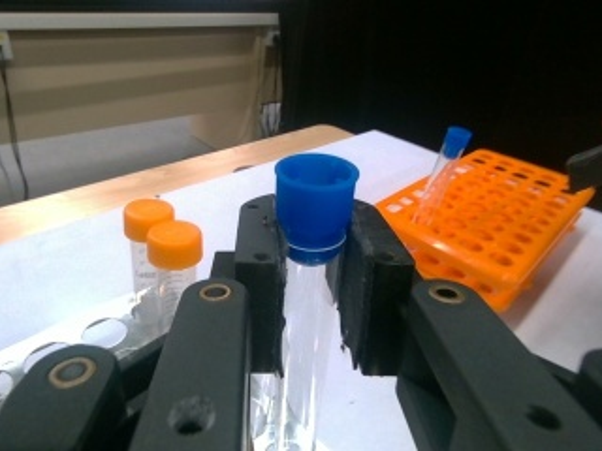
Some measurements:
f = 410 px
Pretend the robot grabs the blue cap at (x=322, y=228) and brings it to the orange cap at (x=175, y=235). Does the gripper carry it left or right in the frame?
A. right
B. left
-> B. left
Versus the orange rack at (x=505, y=211), is the blue cap at (x=322, y=228) closer or farther in camera depth?
A. closer
B. farther
-> A. closer
For the orange cap at (x=175, y=235) to reach the location of the orange rack at (x=505, y=211), what distances along the camera's left/right, up/down and forward/back are needed?
A. 9.8 inches right / 0.7 inches up / 8.3 inches forward
B. 9.8 inches left / 0.7 inches up / 8.3 inches forward
-> A. 9.8 inches right / 0.7 inches up / 8.3 inches forward
Is the orange cap at (x=175, y=235) thinner than 1.6 inches across?
A. No
B. Yes
-> B. Yes
